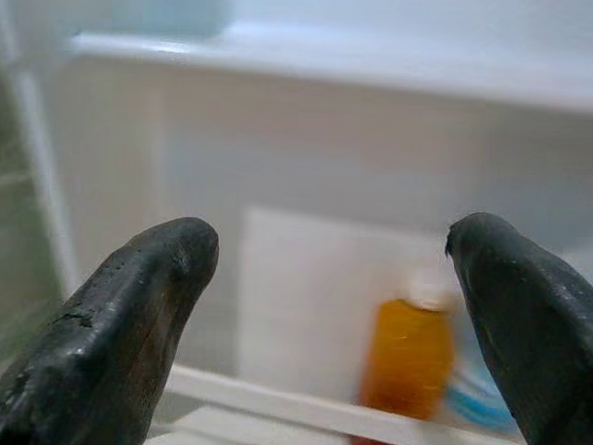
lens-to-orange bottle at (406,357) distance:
24.3 cm.
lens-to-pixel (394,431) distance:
25.2 cm.
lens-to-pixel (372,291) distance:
26.8 cm.
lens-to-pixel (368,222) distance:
24.7 cm.
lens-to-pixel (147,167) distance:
25.8 cm.
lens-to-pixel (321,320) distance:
29.5 cm.
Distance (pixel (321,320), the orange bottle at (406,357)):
7.3 cm.
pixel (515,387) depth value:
7.3 cm.
